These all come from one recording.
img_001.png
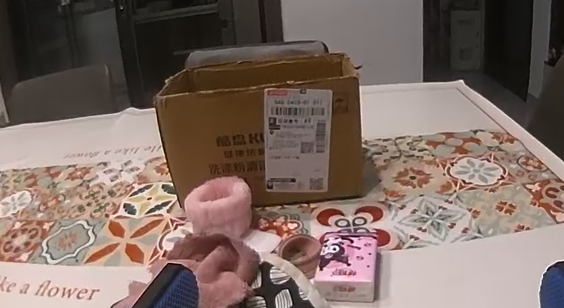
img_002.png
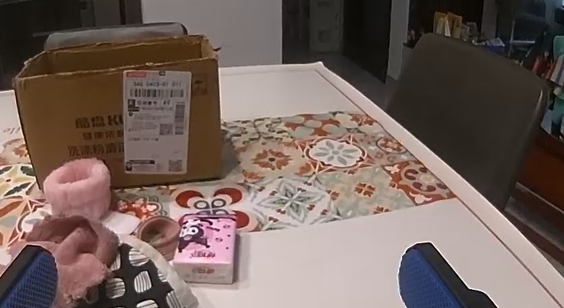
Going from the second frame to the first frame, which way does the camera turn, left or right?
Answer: Left
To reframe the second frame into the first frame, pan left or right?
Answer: Left
